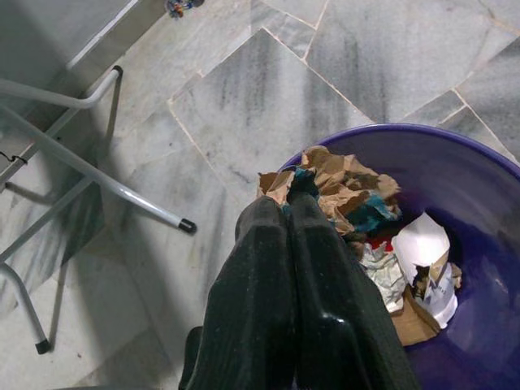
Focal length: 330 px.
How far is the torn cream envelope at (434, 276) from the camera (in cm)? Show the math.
Physical size ≈ 13.5 cm
Edges: (411, 223), (451, 315)
Size in pixels = √((451 - 411)² + (315 - 223)²) = 100 px
Distance from the camera = focal length · physical size / size in pixels = 330 · 13.5 / 100 = 44.5 cm
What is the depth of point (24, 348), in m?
0.898
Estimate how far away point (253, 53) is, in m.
0.819
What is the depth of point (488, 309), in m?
0.399
